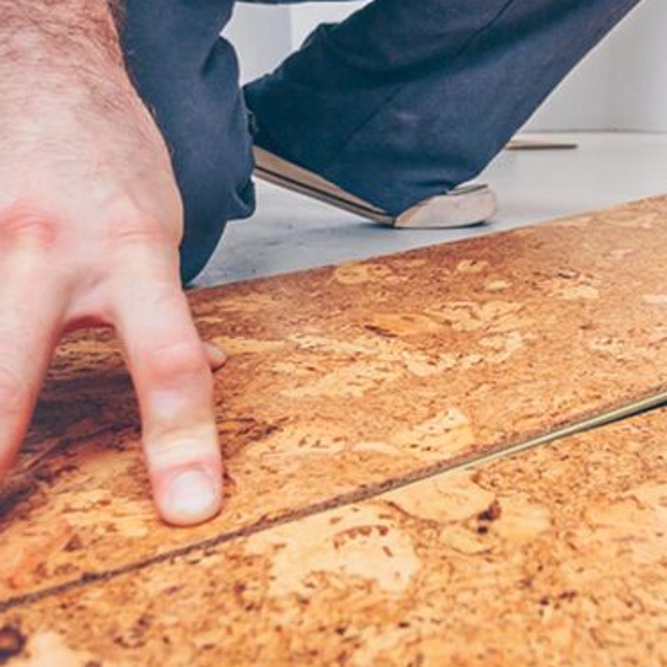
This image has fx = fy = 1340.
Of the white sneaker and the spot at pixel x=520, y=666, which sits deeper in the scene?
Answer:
The white sneaker is further.
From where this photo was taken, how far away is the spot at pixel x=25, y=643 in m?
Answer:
The camera is 0.544 m from the spot at pixel x=25, y=643.
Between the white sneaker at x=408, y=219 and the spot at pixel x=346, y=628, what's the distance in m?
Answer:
0.662 m or so.
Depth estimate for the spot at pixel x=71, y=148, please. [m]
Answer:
That's 0.612 m.
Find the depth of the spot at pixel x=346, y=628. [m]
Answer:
It's about 0.547 m away.
